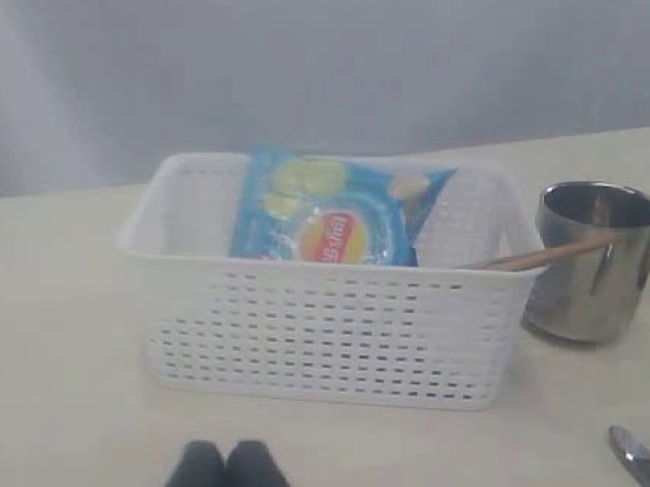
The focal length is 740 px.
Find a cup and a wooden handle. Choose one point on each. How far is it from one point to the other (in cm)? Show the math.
Cup: pixel (594, 260), depth: about 41.2 cm
Wooden handle: pixel (528, 257), depth: about 37.6 cm
Gap in the image plane: about 5.1 cm
Depth gap = 41.2 - 37.6 = 3.6 cm
Total distance = sqrt(gap in the image plane^2 + depth gap^2) = sqrt(5.1^2 + 3.6^2) = 6.2 cm
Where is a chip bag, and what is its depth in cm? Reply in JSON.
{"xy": [331, 209], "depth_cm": 45.4}
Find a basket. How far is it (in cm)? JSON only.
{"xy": [322, 338], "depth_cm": 39.4}
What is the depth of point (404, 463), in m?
0.378
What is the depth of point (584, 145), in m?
0.750
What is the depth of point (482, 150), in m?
0.759
